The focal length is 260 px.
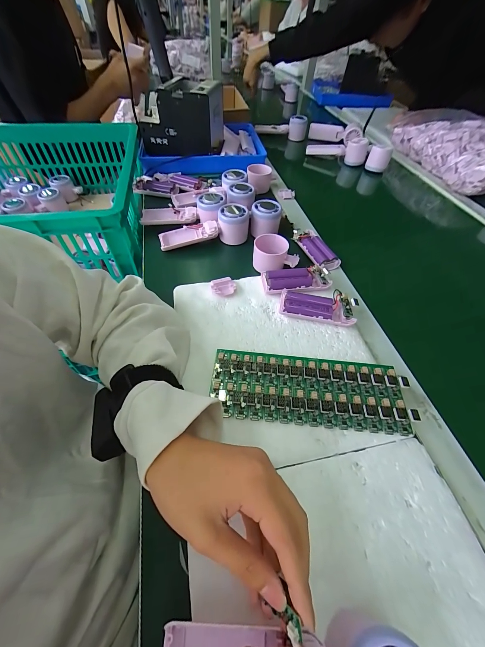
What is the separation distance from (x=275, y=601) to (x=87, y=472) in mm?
220

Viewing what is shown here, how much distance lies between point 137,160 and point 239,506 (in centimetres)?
71.8

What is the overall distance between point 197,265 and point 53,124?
1.863 feet

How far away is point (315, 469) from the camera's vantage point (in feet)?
0.843

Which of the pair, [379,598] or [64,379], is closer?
[379,598]

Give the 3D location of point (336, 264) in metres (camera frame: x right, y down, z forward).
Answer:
(0.163, -0.102, 0.444)

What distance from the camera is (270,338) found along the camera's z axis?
13.54 inches

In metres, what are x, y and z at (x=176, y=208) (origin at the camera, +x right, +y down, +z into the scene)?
(-0.131, -0.229, 0.507)

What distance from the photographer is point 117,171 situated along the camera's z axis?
2.467 feet

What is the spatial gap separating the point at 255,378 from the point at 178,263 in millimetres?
286

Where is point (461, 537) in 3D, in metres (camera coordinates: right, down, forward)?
(0.193, 0.188, 0.225)

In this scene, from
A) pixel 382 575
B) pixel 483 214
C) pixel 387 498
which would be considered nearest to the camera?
pixel 382 575

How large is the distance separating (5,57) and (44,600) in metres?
0.968

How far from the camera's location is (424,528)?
22.9 cm

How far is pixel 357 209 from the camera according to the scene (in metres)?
0.806

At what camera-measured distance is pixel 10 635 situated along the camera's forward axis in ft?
0.586

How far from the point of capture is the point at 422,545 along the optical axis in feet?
0.728

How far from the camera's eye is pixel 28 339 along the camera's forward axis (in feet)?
0.710

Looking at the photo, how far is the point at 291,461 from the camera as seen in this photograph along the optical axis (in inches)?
10.32

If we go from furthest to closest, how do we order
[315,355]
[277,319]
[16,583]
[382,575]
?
[277,319], [315,355], [382,575], [16,583]

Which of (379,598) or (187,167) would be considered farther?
(187,167)

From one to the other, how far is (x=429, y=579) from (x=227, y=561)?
6.91 inches
